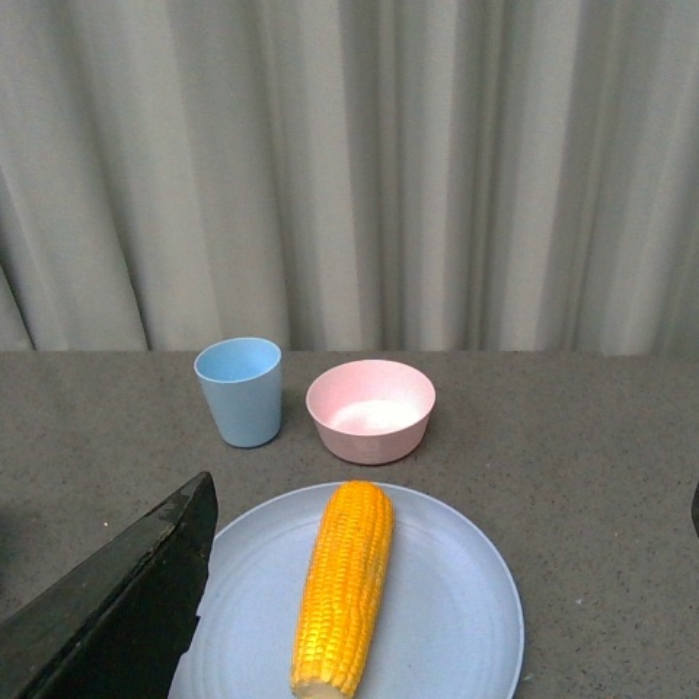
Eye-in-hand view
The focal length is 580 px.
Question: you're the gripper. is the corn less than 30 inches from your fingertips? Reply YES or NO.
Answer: YES

